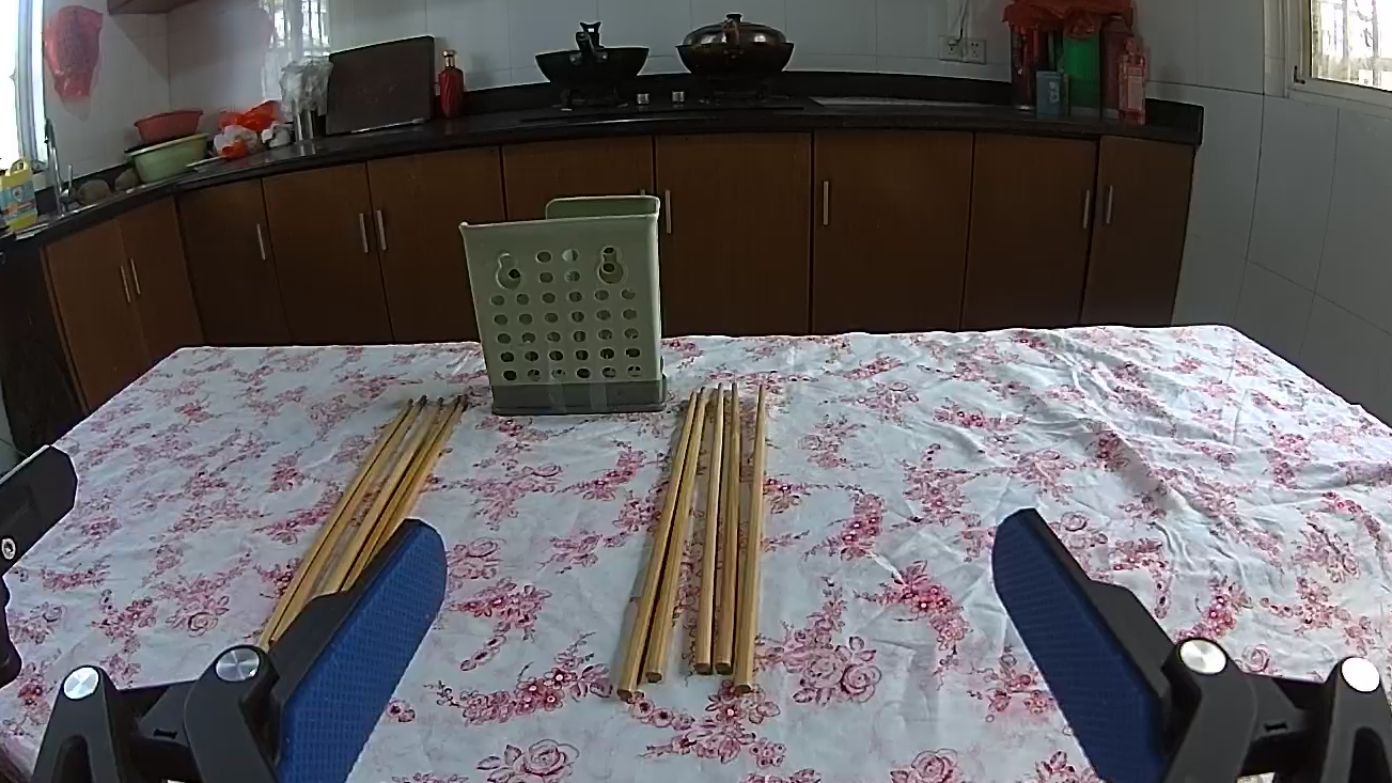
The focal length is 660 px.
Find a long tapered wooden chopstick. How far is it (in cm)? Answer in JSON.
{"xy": [629, 662], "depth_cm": 25.3}
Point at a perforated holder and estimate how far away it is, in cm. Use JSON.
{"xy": [564, 291], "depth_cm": 43.1}
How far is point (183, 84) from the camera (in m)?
1.872
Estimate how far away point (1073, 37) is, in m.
1.722
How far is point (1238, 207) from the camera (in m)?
1.372
